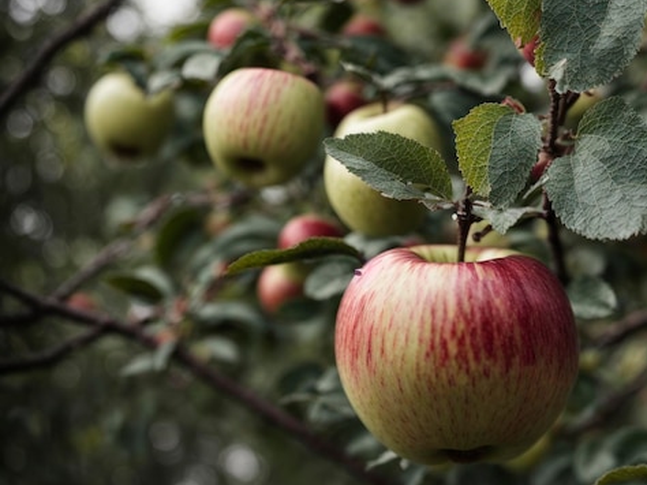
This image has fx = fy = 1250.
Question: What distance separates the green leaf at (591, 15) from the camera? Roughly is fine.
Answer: Approximately 0.41 meters

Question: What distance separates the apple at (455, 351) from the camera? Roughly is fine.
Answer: Approximately 0.41 meters

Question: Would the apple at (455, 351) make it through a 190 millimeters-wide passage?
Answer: Yes

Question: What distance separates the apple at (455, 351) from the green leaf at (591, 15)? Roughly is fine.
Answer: Approximately 0.12 meters

